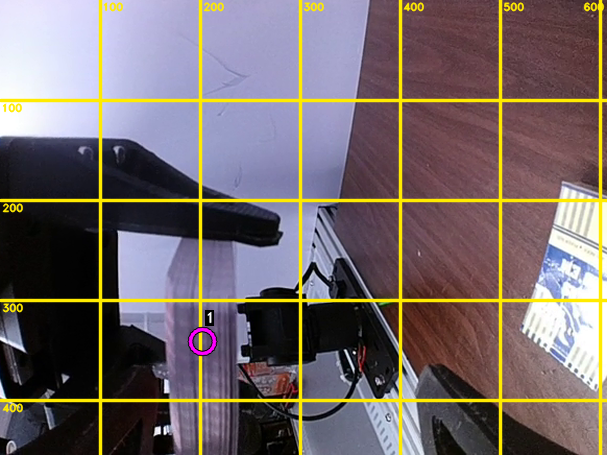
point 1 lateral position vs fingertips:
1.6 centimeters left
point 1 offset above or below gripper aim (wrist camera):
4.0 centimeters up
